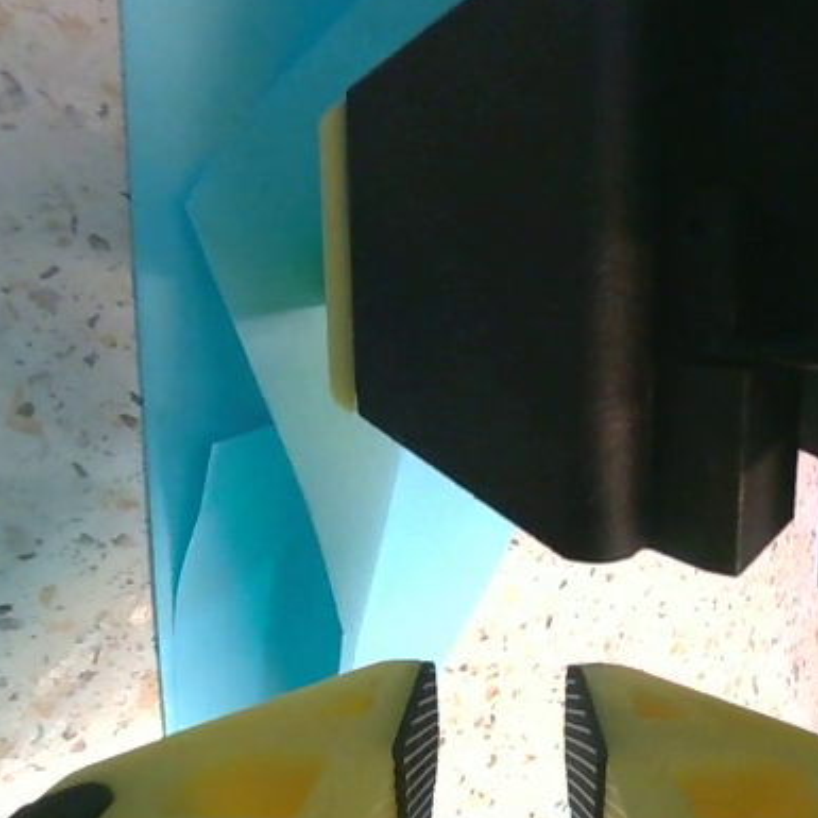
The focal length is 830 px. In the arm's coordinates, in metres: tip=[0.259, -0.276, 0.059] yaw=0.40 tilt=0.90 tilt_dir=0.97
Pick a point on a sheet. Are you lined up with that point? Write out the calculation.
Sheet: at (226, 207)
Where the gripper would land if lowered straight down: (270, 609)
Error right in the picture: about -0.007 m
Error up in the picture: about 0.060 m
Picture right, in the arm's axes = (cos(yaw), sin(yaw)) = (cos(0.40), sin(0.40)) = (0.921, 0.389)
Picture up, in the arm's axes = (-sin(yaw), cos(yaw)) = (-0.389, 0.921)
Move = error right * picture right + error up * picture up = -0.007 * (0.921, 0.389) + 0.060 * (-0.389, 0.921) = (-0.030, 0.053) m
New position = tip + move = (0.259, -0.276) + (-0.030, 0.053) = (0.229, -0.223) m
Length of the move = sqrt((-0.030)^2 + 0.053^2) = 0.061 m
Lined up (within 0.02 m)? 0.061 >= 0.02, so no
